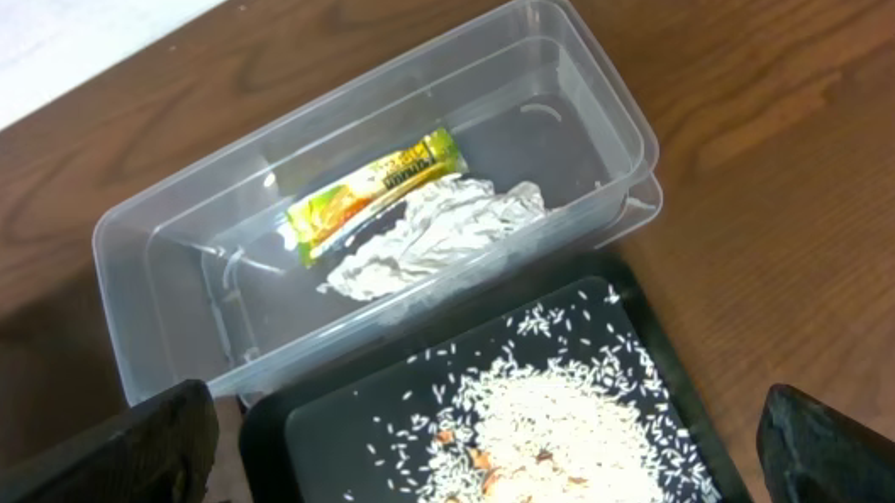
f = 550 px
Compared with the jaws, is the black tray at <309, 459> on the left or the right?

left

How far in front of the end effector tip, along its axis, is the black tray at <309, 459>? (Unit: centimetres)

20.0 centimetres

